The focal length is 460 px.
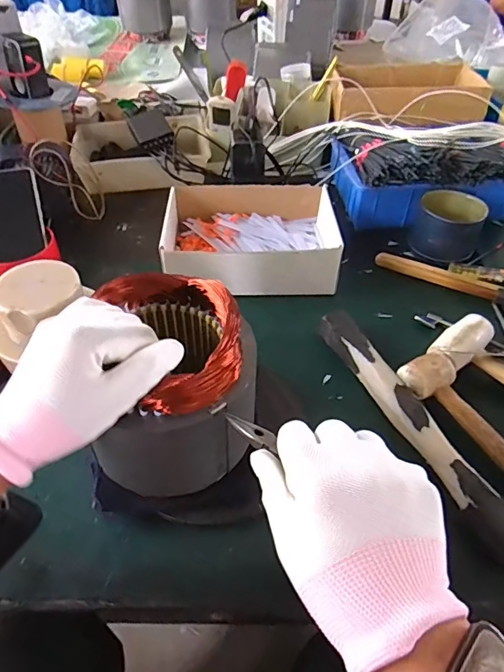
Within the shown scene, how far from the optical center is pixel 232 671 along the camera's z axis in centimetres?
96.3

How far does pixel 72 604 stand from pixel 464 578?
348mm

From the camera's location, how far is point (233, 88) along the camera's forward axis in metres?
0.838

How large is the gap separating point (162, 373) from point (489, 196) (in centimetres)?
67.9

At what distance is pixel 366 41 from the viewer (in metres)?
1.479

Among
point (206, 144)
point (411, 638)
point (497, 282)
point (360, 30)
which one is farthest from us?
point (360, 30)

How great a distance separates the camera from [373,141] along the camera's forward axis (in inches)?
29.84

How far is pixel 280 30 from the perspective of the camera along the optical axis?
38.99 inches

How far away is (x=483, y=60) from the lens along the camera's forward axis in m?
1.211

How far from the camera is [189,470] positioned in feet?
1.347

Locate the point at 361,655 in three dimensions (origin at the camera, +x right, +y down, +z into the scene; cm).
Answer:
(5.3, 15.3, 21.9)

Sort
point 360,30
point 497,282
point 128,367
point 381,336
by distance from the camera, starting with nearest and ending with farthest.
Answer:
point 128,367 → point 381,336 → point 497,282 → point 360,30

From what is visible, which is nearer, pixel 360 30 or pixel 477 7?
pixel 477 7

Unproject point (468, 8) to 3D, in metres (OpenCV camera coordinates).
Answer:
(0.625, -0.944, 1.315)

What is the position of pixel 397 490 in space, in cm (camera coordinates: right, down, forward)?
(7.7, 8.2, 24.2)

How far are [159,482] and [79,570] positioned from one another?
10.0 centimetres

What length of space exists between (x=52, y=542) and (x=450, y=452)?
1.268ft

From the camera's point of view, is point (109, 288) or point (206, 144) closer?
point (109, 288)

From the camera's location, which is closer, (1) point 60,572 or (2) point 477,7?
(1) point 60,572

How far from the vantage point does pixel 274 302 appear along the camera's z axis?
2.157 ft

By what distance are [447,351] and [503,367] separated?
0.215 ft

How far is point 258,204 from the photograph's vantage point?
0.732 m

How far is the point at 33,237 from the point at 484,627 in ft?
2.122
